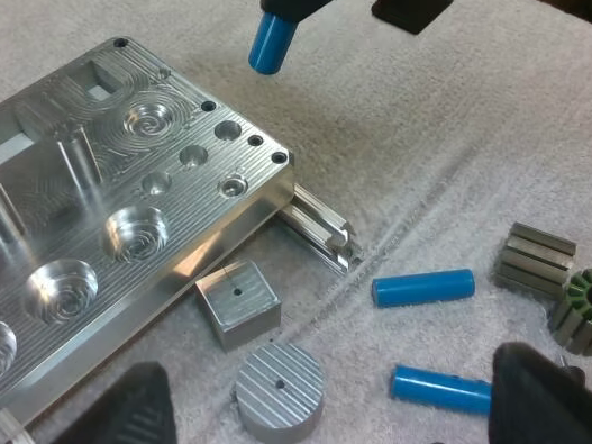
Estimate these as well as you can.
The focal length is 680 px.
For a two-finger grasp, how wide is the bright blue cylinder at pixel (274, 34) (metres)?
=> 0.016 metres
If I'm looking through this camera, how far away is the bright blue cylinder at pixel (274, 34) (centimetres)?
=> 32.5 centimetres
